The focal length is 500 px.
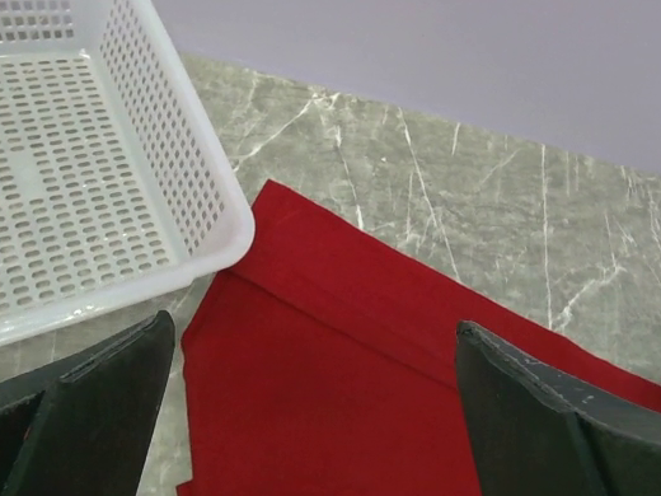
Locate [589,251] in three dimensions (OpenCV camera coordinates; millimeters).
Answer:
(351, 4, 670)

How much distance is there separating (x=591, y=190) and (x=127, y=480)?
2.524 feet

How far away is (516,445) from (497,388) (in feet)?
0.05

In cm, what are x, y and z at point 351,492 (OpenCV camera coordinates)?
(1.8, 20.6, 40.9)

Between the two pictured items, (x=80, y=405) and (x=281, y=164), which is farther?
(x=281, y=164)

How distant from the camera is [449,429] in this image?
1.537 ft

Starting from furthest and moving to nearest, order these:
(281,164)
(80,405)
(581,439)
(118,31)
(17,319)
1. (281,164)
2. (118,31)
3. (17,319)
4. (80,405)
5. (581,439)

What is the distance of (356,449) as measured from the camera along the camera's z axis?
1.404 feet

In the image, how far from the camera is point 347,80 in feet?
2.07

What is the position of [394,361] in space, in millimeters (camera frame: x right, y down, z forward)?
(63, 111, 481)

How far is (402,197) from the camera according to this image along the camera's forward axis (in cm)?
59.0

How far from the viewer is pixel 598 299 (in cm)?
63.2

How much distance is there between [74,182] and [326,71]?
32.1cm

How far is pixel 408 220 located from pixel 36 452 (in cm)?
51.9

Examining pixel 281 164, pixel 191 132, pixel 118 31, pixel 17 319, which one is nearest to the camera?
pixel 17 319

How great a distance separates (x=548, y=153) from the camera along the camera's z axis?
2.418 feet

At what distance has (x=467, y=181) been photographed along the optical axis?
64.4 centimetres

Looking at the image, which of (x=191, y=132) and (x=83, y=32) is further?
(x=83, y=32)

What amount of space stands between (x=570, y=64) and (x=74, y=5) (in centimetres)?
56.3

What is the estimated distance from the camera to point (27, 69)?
0.48 metres

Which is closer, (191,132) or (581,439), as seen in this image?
(581,439)

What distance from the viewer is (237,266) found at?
46.1 centimetres

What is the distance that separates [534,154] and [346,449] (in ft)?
1.69
